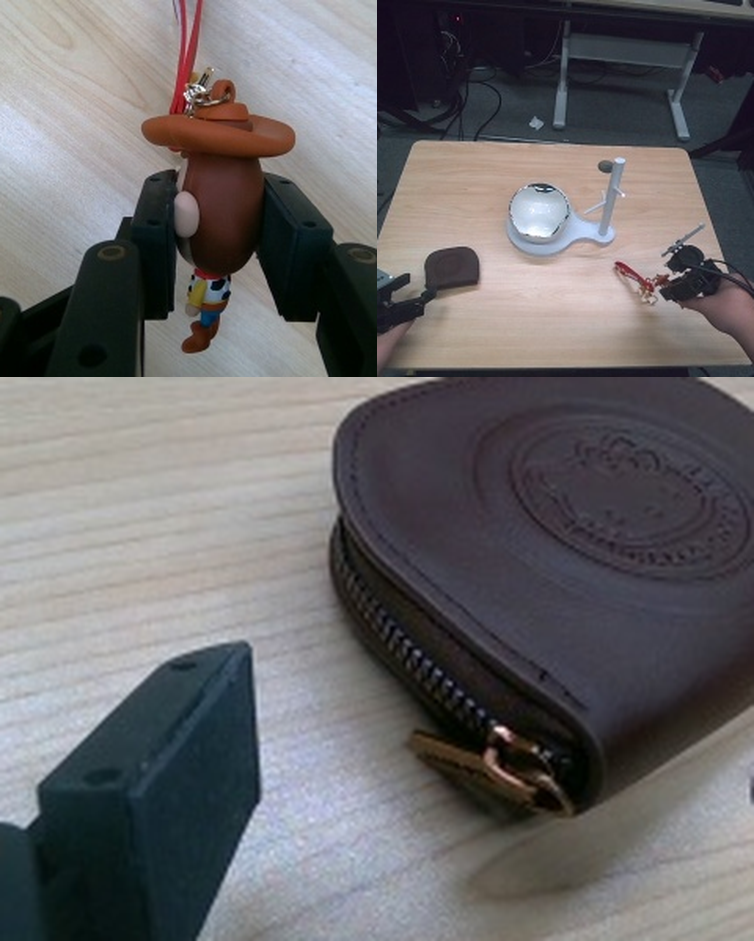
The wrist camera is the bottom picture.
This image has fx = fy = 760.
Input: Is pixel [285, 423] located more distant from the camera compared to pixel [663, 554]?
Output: Yes
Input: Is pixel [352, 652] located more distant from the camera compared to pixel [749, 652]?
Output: Yes
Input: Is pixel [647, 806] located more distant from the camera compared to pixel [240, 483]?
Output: No
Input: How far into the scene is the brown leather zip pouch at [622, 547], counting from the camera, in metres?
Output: 0.131
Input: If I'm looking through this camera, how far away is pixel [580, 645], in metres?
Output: 0.115
